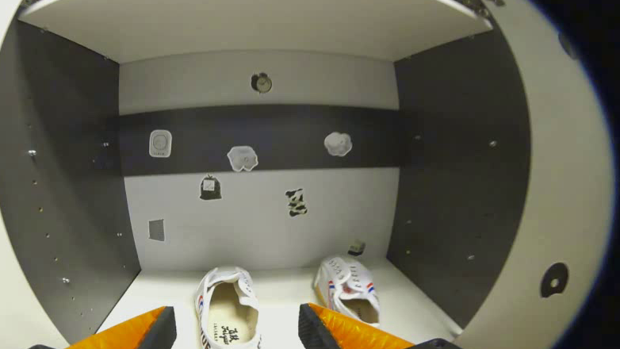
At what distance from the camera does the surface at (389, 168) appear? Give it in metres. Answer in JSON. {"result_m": 0.463}
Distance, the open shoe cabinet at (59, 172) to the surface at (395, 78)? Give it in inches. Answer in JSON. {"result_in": 21.5}
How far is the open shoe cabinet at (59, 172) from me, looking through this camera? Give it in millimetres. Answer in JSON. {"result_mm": 171}
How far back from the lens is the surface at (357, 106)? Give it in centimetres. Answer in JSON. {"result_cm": 42.9}
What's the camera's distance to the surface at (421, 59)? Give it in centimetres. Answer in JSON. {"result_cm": 35.2}
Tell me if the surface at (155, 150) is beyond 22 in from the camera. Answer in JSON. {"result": false}
